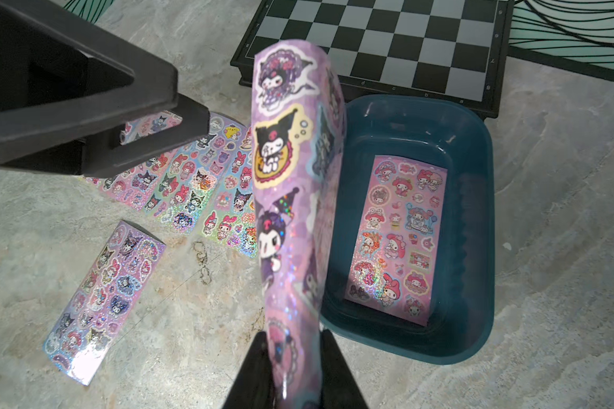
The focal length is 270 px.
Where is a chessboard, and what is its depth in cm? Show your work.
Pixel: (416, 44)
Edge pixels: (248, 28), (504, 60)
Size in the image = √((504 − 248)² + (60 − 28)²) = 258 px
True size ≈ 34.4 cm
Depth = focal length × true size / size in the image = 270 × 34.4 / 258 = 36.0 cm
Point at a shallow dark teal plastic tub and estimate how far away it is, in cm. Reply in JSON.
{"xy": [432, 131], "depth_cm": 32.7}
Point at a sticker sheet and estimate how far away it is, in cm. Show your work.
Pixel: (390, 283)
Edge pixels: (385, 312), (416, 160)
Size in the image = √((416 − 385)² + (312 − 160)²) = 155 px
True size ≈ 17.4 cm
Depth = focal length × true size / size in the image = 270 × 17.4 / 155 = 30.3 cm
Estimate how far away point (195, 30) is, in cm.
47.7
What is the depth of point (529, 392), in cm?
25.6
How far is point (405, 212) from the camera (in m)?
0.322
